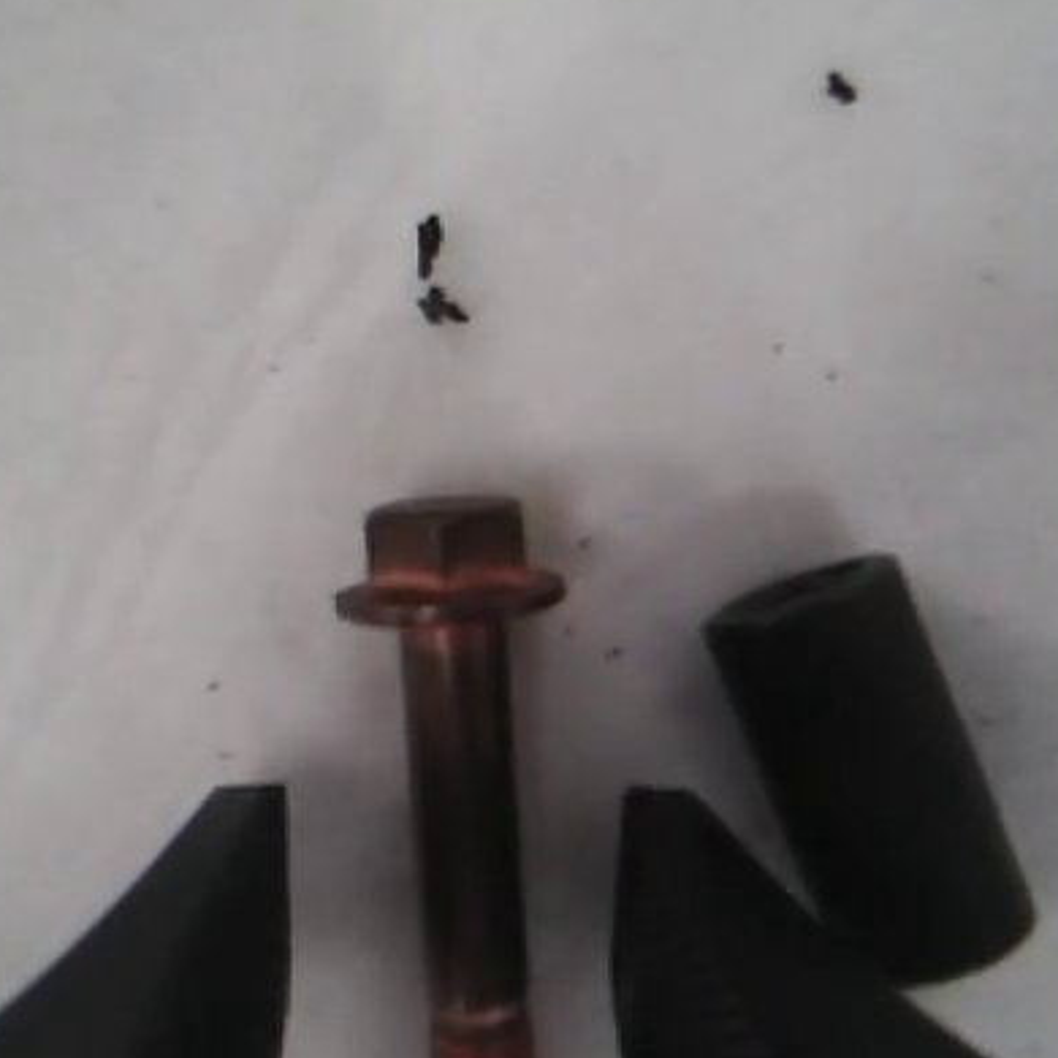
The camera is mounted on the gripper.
**How long do you think the black sleeve is, in meters? No need to be exact.**
0.04

**how far away is the copper bolt at (462, 831) from the black sleeve at (872, 760)
In meters, please. No need to be exact.**
0.03

**Looking at the picture, what's the actual width of the black sleeve, in meters? No need to be exact.**
0.02

